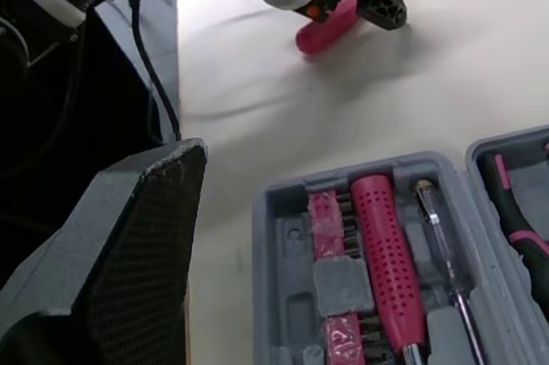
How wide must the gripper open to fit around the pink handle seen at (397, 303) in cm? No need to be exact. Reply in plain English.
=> Approximately 2 centimeters.
